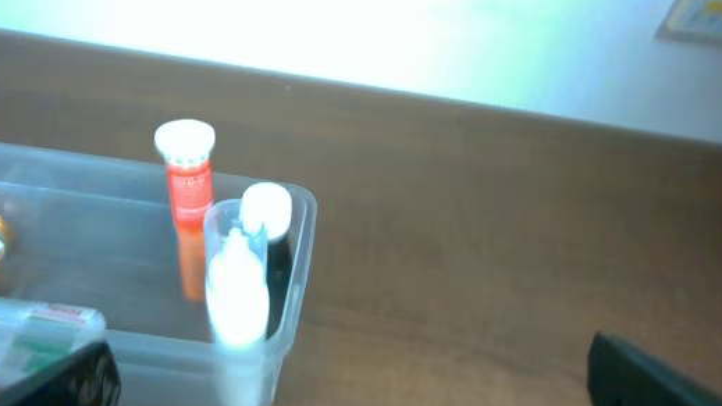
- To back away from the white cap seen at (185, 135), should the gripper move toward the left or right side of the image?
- Right
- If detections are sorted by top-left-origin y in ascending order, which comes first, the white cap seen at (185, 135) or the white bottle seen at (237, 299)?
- The white cap
